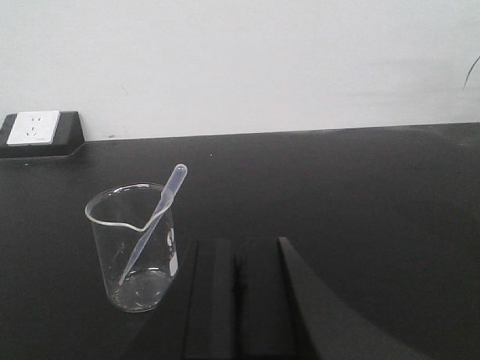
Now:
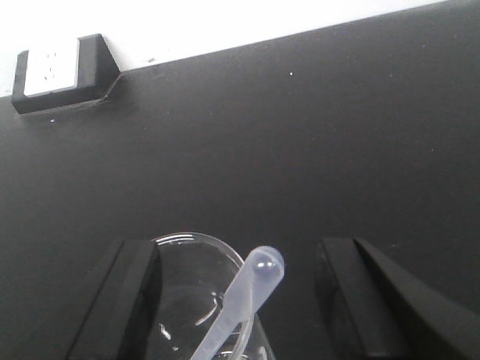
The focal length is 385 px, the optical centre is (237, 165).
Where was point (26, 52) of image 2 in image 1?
[15, 114]
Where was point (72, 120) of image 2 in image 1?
[42, 165]
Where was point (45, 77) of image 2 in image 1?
[27, 134]
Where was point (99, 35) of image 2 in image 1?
[76, 112]
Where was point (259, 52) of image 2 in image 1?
[191, 141]
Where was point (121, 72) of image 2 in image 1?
[85, 141]
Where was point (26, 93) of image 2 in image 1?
[8, 142]
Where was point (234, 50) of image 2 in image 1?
[174, 138]
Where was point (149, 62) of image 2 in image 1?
[109, 137]
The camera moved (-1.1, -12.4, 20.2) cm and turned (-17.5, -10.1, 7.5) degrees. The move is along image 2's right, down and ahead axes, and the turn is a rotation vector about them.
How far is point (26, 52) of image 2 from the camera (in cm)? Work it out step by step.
In image 1: (15, 114)
Lens distortion: small
With the camera's turn undone = (15, 114) rotated by (17.5, 10.1, -7.5) degrees = (73, 22)
Parallax in x = 73 - 26 = 47 px
Pixels from centre = 73 - 237 = -164 px
Depth = (focal length × move right - pixels from centre × move ahead) / parallax = (385 × (-1.1) - (-164) × 20.2) / 47 = (-423.5 - (-3312.8)) / 47 = 2889.3 / 47 = 61.5 cm
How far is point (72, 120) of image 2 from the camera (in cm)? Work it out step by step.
In image 1: (42, 165)
Lens distortion: small
With the camera's turn undone = (42, 165) rotated by (17.5, 10.1, -7.5) degrees = (110, 69)
Parallax in y = 69 - 120 = -51 px
Pixels from centre = 69 - 165 = -96 px
Depth = (focal length × move down - pixels from centre × move ahead) / parallax = (385 × (-12.4) - (-96) × 20.2) / (-51) = (-4774 - (-1939.2)) / (-51) = -2834.8 / (-51) = 55.6 cm
